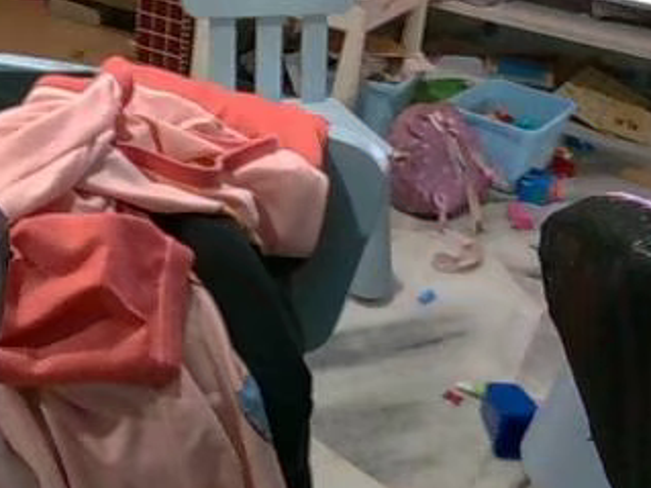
Guess how far the surface at [43, 207] is from the lens. Round it. Tell me briefly.
Roughly 39 cm from the viewpoint.
What is the range offset of the surface at [480, 466] behind the surface at [209, 474]? Round it. Tell me briefly.
Something like 96 cm.
I want to know how far the surface at [43, 207] is from the surface at [209, 474]. Round it. Tell me briefly.
Looks like 15 cm.
depth from camera for the surface at [70, 127]
Round it. Tell me briefly.
Approximately 41 cm.
